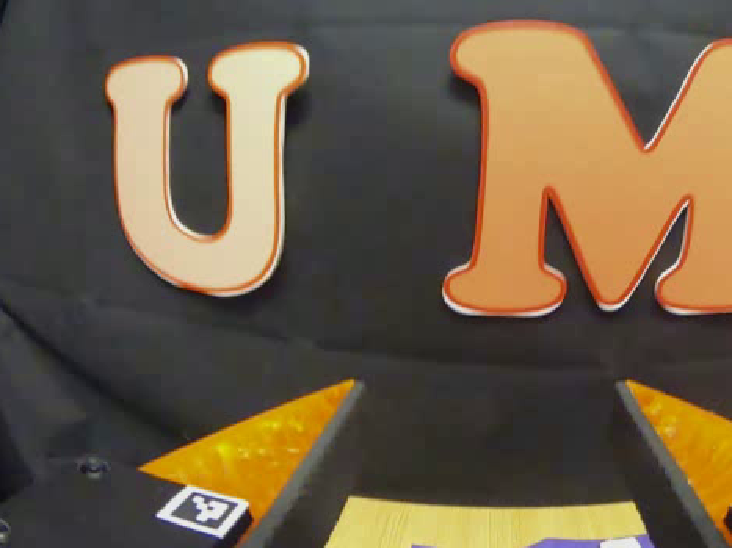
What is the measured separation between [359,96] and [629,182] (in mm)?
306

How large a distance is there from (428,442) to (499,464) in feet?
0.326

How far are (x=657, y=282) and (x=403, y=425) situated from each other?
368 mm

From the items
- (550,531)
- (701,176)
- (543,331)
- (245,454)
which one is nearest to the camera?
(245,454)

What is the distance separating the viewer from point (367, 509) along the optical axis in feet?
2.419

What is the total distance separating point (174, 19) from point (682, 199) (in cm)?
68.5

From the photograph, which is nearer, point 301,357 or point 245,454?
point 245,454

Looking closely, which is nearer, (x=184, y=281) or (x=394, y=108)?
(x=394, y=108)

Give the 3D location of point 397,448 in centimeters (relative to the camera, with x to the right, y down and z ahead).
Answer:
(2.9, 27.0, 64.5)

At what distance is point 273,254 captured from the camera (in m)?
0.595

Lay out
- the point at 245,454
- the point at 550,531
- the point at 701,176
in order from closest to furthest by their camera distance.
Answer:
the point at 245,454 < the point at 701,176 < the point at 550,531

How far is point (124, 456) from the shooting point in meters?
0.836

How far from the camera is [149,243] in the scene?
25.99 inches

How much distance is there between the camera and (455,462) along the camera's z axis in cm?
63.1

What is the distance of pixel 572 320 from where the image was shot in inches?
20.19

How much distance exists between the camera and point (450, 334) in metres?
0.560

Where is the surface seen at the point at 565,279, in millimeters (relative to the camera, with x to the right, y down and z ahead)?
(206, 12, 497)

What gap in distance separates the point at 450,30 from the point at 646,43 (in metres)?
0.212

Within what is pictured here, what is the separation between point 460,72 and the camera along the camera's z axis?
0.467 m

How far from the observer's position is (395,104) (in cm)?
50.2

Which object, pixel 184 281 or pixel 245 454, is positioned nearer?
pixel 245 454

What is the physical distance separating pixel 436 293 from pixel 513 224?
122 millimetres

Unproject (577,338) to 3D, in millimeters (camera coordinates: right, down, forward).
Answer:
(227, 90, 519)
